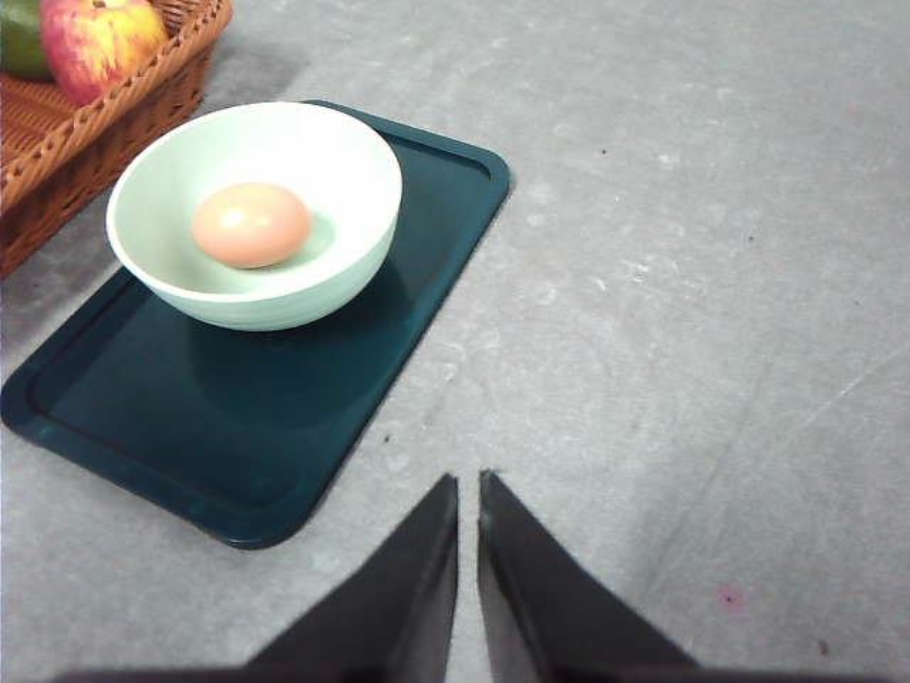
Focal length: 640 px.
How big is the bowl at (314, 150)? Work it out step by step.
Real size ~ 12.5 cm
Edges: (107, 216), (395, 216)
Size in the image = 395 - 107 = 288 px
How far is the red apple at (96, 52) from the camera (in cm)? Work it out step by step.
Real size ~ 6.2 cm
Edges: (44, 52), (154, 52)
Size in the image = 154 - 44 = 110 px
Depth = focal length * real size / size in the image = 640 * 6.2 / 110 = 36.1 cm
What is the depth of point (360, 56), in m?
0.471
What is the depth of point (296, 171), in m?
0.349
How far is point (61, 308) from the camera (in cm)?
33.8
